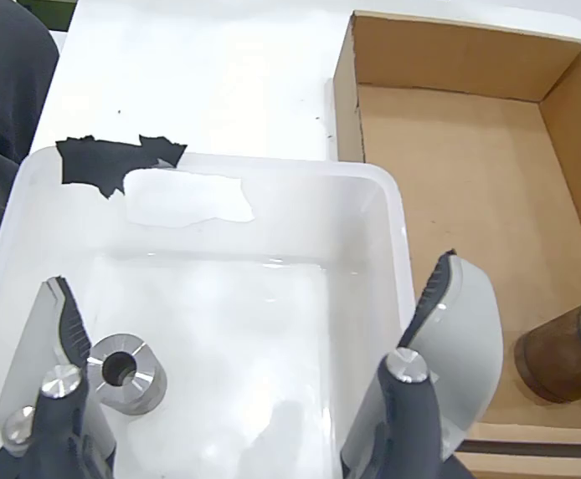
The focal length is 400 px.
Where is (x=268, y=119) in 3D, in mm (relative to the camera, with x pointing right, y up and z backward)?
(-22, 108, -368)

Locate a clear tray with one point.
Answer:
(230,168)

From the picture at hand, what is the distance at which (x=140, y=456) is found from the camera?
0.222m

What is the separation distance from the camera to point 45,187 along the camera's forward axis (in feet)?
0.676

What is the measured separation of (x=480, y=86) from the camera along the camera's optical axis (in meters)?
0.401

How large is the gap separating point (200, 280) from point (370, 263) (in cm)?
12.3

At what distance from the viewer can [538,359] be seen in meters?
0.261

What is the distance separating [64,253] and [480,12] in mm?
516

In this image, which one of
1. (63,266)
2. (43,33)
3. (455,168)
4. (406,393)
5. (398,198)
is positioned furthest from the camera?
(43,33)

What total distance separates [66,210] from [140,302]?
78 mm

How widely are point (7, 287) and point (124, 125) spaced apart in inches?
8.33

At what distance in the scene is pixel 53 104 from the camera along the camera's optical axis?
34.6 centimetres

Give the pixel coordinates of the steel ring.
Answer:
(129, 372)

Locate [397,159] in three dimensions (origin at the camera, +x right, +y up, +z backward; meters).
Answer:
(0.090, 0.069, -0.358)

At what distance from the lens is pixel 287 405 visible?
0.820 feet

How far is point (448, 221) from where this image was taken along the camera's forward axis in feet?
1.091

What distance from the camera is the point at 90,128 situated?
0.339 meters

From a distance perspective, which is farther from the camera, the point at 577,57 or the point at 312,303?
the point at 577,57

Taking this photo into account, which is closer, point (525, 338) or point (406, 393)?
point (406, 393)
